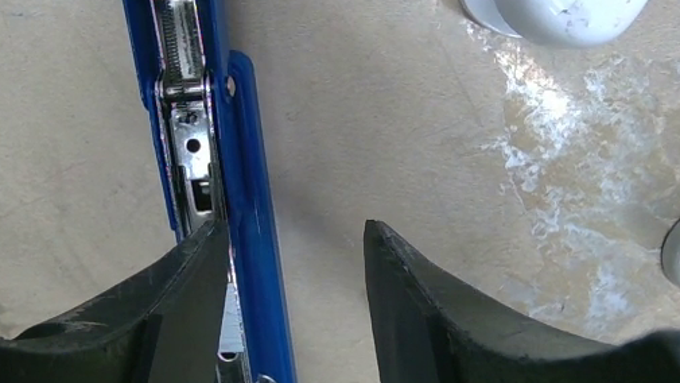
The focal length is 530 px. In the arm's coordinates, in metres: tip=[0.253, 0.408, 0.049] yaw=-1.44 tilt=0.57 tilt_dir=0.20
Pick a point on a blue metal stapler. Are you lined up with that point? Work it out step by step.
Blue metal stapler: at (198, 86)
Going straight down, the gripper lands at: (300, 189)
Offset right in the image ≈ -0.027 m
Offset up in the image ≈ 0.040 m
Image right, in the arm's axes = (cos(yaw), sin(yaw)) = (cos(-1.44), sin(-1.44)) = (0.130, -0.991)
Image up, in the arm's axes = (-sin(yaw), cos(yaw)) = (0.991, 0.130)
Move = offset right × image right + offset up × image up = -0.027 × (0.130, -0.991) + 0.040 × (0.991, 0.130) = (0.036, 0.032) m
Target = tip + move = (0.253, 0.408) + (0.036, 0.032) = (0.289, 0.440) m
Distance to move = √(0.036² + 0.032²) = 0.048 m
Lined up (within 0.02 m)? 0.048 ≥ 0.02, so no
